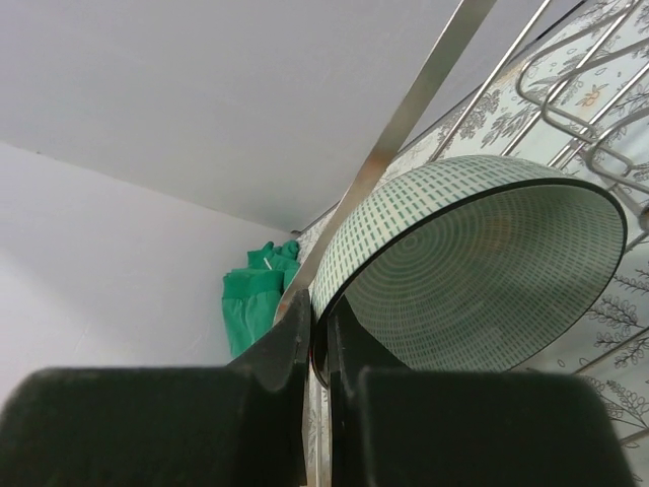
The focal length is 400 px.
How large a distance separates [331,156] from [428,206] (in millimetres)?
473

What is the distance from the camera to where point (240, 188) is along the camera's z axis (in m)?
0.727

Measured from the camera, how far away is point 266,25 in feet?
1.212

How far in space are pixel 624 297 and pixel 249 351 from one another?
181mm

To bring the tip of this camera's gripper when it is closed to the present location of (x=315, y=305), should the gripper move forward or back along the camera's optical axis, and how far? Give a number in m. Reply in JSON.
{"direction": "back", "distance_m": 0.028}

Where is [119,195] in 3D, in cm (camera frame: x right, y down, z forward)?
(-41.1, -10.5, 79.1)

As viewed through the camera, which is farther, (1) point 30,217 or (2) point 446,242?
(1) point 30,217

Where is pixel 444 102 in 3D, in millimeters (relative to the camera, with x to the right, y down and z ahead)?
(122, -148, 405)

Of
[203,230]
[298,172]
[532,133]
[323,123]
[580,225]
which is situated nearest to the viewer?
[580,225]

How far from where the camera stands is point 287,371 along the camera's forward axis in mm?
75

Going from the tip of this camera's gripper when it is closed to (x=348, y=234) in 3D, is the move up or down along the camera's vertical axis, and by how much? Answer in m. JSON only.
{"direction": "up", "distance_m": 0.023}

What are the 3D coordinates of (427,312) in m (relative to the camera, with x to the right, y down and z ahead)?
(0.047, 0.030, 0.183)

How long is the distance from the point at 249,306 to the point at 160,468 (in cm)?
68.7

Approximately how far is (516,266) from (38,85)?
2.133ft

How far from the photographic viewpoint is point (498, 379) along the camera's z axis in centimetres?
3.3

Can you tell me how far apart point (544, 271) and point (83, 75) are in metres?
0.570

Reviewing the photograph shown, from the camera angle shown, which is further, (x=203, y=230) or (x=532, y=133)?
(x=203, y=230)

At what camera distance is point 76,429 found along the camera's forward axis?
0.031 m

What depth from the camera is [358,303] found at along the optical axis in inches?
6.50

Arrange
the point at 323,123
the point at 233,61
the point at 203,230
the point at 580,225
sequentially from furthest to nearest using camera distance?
the point at 203,230
the point at 323,123
the point at 233,61
the point at 580,225

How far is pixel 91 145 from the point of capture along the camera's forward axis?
67.9 centimetres

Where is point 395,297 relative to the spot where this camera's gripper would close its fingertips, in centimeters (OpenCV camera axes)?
(3.3, 0.3, 2.9)

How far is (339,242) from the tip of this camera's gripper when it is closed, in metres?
0.034

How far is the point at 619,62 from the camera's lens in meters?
0.223

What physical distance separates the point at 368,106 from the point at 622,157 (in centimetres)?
28.4

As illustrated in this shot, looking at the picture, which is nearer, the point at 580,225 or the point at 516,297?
the point at 580,225

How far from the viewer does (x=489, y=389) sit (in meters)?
0.033
